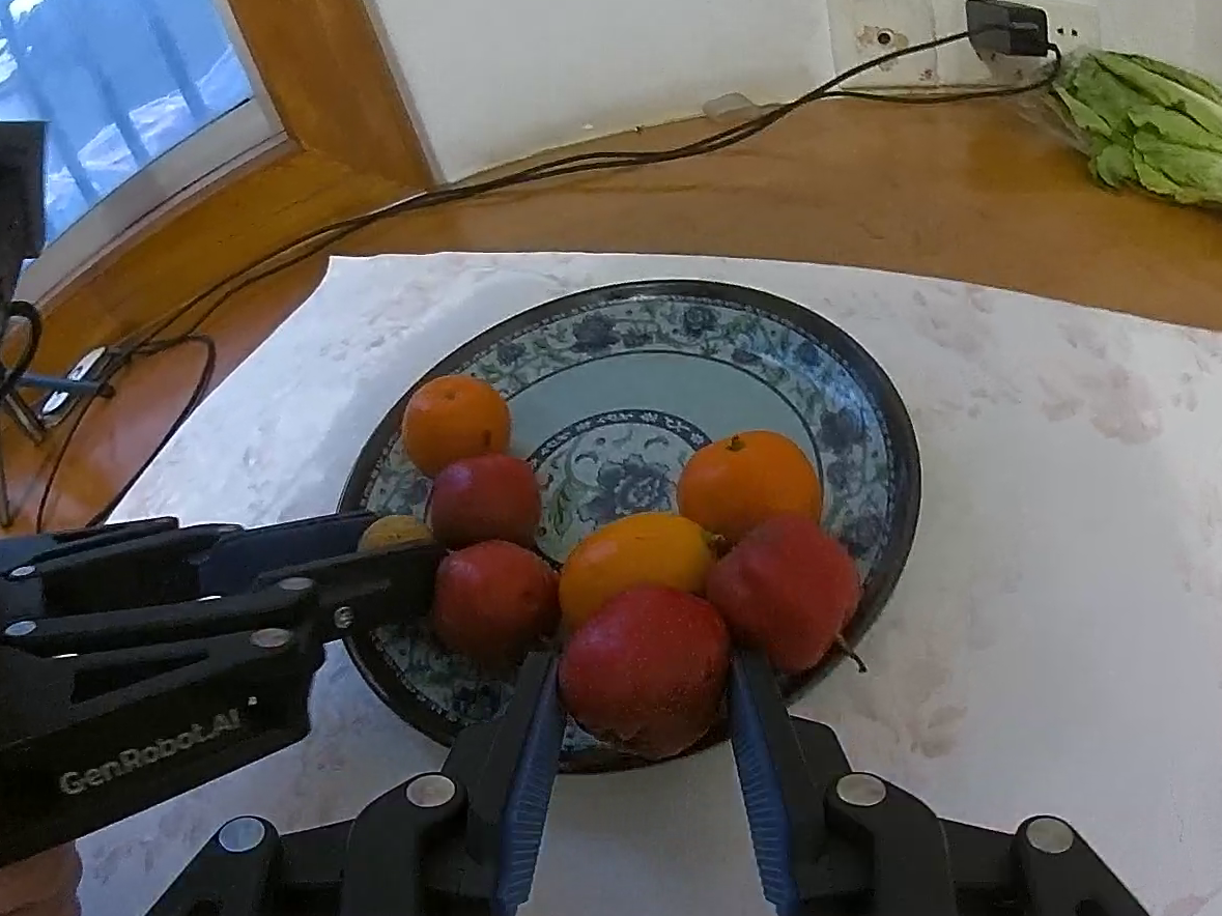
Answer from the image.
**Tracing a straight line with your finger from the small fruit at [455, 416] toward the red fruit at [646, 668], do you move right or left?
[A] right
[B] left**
A

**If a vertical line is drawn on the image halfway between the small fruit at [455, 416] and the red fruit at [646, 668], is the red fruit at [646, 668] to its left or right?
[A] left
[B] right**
B

